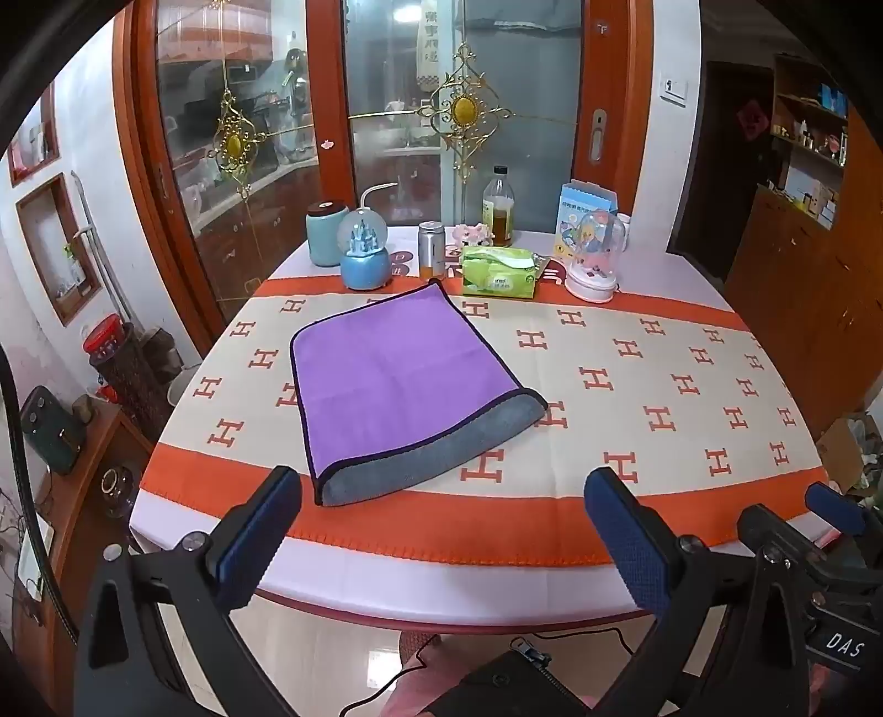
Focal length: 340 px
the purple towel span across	29 cm.
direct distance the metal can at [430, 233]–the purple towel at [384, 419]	37 cm.
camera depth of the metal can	60 cm.
